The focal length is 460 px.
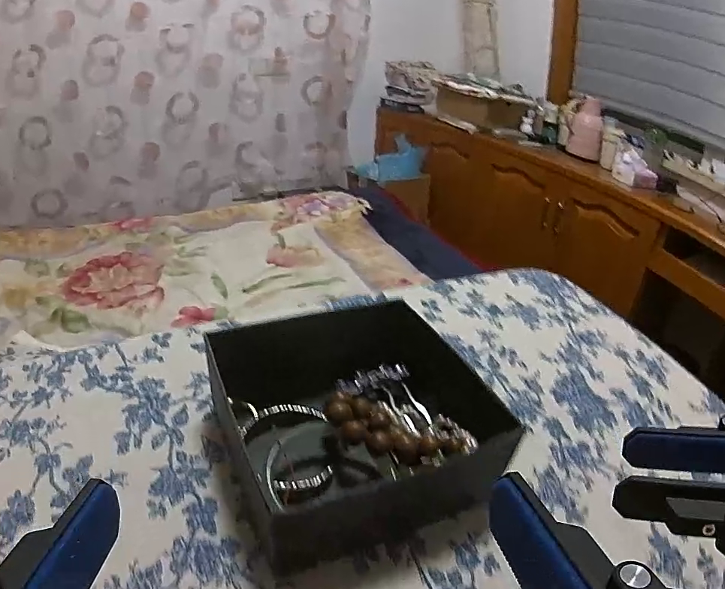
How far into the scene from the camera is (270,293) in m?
0.969

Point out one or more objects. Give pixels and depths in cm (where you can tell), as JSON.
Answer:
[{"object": "flowered bedspread", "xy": [155, 283], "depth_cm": 96.5}, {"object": "brown bead bracelet", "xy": [381, 426]}, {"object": "blue floral cloth", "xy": [20, 440], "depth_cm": 22.2}, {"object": "dark bangle", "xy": [306, 466]}, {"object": "black box", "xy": [381, 515], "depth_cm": 18.4}]

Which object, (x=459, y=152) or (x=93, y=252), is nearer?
(x=93, y=252)

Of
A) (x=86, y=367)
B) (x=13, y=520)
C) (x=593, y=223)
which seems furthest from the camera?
(x=593, y=223)

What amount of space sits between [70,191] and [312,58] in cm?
122.9

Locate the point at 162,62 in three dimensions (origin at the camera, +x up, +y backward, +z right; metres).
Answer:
(1.007, -1.644, -0.796)

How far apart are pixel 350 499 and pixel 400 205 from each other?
4.515ft

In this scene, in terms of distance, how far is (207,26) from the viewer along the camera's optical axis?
1.661 m

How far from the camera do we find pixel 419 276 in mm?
1077

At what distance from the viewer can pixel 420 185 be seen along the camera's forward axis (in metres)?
1.941

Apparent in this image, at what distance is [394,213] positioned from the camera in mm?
1409

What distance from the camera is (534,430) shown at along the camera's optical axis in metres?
0.285

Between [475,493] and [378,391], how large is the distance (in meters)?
0.095

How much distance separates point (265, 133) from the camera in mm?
2013

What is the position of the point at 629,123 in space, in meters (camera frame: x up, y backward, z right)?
(0.719, -1.568, 1.100)

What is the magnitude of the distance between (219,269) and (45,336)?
43.7cm

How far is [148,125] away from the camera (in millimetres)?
1736

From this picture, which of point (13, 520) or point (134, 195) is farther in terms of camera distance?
point (134, 195)
